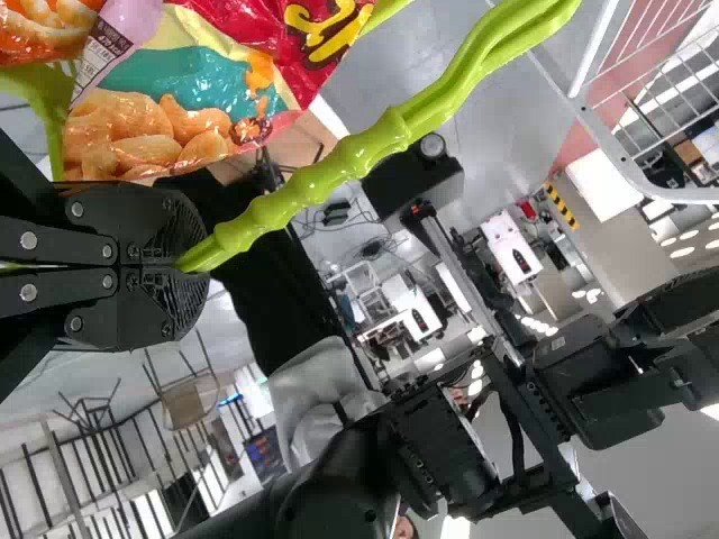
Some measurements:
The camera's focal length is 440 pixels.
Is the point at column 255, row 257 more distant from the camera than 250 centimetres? no
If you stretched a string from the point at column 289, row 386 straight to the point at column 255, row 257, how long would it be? ~38.3 centimetres
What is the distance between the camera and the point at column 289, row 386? ~124.6 centimetres
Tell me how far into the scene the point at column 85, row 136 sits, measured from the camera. ~19.1 centimetres
